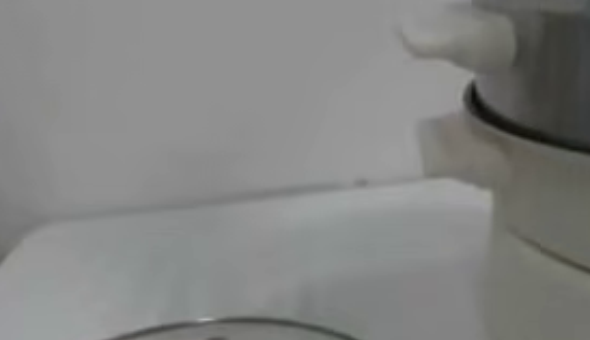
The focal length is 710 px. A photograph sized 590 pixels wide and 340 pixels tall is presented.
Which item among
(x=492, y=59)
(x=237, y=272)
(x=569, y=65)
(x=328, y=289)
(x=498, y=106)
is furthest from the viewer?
(x=237, y=272)

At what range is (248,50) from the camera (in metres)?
0.67

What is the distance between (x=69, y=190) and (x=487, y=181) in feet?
1.61

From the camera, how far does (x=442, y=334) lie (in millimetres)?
433

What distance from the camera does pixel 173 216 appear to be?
693 mm

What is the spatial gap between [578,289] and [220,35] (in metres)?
0.44

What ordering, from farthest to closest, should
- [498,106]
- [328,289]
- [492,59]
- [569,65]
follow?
1. [328,289]
2. [498,106]
3. [492,59]
4. [569,65]

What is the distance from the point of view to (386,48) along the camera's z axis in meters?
0.66

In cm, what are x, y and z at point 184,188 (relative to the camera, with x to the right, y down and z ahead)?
(-10.9, 1.9, 71.3)

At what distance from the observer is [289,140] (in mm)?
695

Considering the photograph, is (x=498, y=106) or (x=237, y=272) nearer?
(x=498, y=106)

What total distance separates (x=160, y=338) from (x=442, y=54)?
0.881ft

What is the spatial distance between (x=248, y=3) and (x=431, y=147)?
33.2 cm

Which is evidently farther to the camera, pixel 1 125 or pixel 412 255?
pixel 1 125

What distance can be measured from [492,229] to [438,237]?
193mm

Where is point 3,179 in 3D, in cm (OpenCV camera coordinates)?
(-28.5, 1.1, 71.5)

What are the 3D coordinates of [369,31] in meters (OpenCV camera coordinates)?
(0.070, -0.126, 0.659)

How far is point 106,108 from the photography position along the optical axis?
27.18 inches

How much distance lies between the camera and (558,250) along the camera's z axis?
0.31 m

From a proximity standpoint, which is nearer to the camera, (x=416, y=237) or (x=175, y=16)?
(x=416, y=237)

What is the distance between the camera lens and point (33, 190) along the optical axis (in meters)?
0.72

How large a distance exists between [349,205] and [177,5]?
0.784 feet

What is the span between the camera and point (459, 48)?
314 mm
